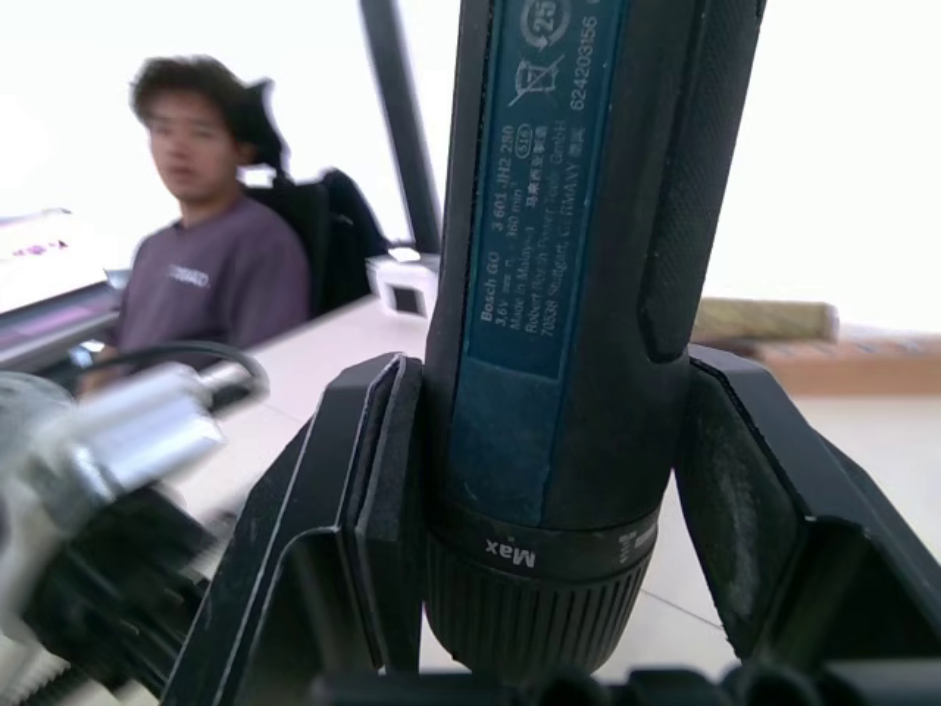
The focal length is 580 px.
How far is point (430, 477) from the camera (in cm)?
8.3
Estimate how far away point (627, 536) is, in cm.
8.0
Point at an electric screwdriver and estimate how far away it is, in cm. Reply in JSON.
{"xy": [596, 118], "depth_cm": 6.1}
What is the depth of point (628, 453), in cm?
7.4
